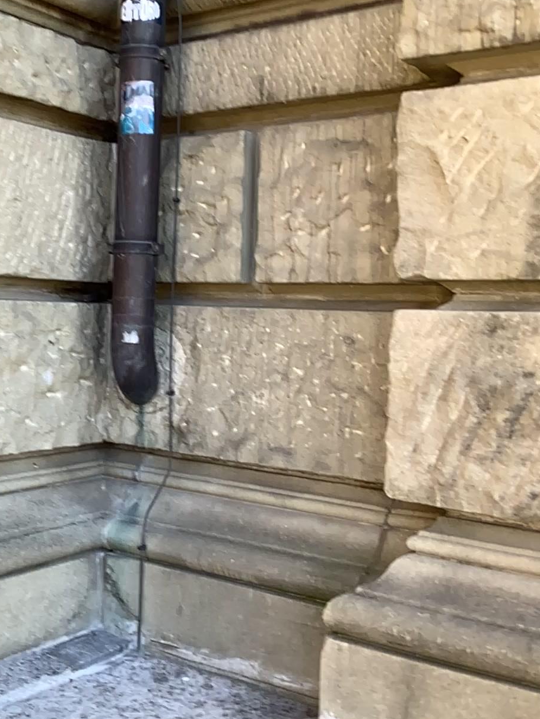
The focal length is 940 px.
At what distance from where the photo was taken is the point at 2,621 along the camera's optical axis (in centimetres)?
250

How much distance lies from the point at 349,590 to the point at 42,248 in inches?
50.3

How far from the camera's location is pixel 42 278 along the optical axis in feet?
8.87

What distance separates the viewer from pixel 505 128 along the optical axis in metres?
2.08

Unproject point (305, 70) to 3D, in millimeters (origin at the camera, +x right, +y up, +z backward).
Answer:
(97, 795, -2559)

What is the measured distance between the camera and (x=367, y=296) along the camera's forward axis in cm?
247

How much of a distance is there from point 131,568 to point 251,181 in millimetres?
1195

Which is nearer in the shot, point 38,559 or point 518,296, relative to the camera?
point 518,296

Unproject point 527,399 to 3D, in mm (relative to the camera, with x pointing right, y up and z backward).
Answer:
(545, -83, -2045)

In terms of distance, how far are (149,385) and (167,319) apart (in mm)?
215

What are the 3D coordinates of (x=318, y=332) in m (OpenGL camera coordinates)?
(0.13, 0.07, -2.56)

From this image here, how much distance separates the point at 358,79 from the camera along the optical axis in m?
2.48

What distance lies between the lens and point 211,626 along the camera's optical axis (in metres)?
2.64

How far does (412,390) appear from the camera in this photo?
7.15 ft

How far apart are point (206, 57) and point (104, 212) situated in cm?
58

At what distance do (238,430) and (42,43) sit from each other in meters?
1.26

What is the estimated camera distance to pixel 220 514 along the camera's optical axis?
2.72 metres

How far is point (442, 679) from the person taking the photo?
2.05 metres

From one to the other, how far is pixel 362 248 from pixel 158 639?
1263 mm
